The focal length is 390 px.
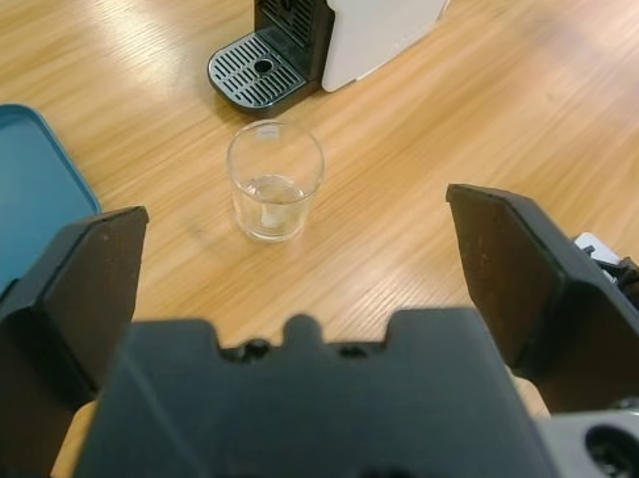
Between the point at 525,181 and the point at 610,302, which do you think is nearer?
the point at 610,302

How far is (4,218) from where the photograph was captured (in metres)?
0.308

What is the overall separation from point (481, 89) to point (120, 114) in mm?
391

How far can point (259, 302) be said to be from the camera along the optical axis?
1.057 ft

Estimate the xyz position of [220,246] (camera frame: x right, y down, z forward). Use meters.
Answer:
(-0.087, 0.006, 0.335)

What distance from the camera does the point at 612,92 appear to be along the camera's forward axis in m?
0.488

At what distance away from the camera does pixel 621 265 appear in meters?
0.364

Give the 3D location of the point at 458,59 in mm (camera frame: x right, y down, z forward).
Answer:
(162, -211, 469)

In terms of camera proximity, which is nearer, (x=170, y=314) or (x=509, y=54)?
(x=170, y=314)

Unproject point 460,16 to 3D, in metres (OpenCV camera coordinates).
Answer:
(0.176, -0.279, 0.500)

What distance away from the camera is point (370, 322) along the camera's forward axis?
0.333 m

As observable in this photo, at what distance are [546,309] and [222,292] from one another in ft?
0.894

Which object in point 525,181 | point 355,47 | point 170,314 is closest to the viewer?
point 170,314

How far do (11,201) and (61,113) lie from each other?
0.325 ft

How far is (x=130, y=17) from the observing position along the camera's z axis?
41.5 centimetres

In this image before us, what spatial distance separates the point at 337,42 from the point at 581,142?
0.977 ft

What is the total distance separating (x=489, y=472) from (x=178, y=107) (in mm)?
406

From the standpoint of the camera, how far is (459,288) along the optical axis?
14.13 inches

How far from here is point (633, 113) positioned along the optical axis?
1.577ft

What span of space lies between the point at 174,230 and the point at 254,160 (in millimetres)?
97

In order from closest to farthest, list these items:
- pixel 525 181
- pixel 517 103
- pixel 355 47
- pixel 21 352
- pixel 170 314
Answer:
pixel 21 352, pixel 170 314, pixel 355 47, pixel 525 181, pixel 517 103

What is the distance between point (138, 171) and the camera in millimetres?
348

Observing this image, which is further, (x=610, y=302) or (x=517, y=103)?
(x=517, y=103)
